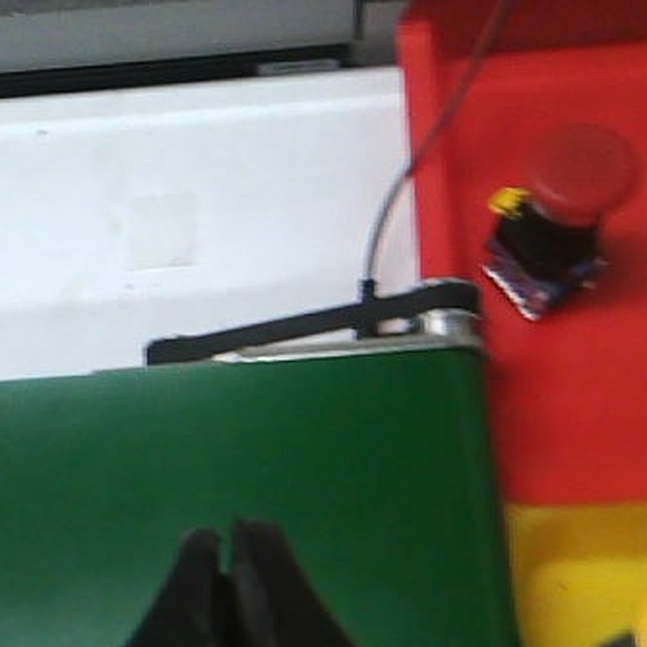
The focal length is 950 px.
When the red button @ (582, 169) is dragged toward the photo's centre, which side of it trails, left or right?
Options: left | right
right
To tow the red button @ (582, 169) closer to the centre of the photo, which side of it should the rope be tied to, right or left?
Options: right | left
left
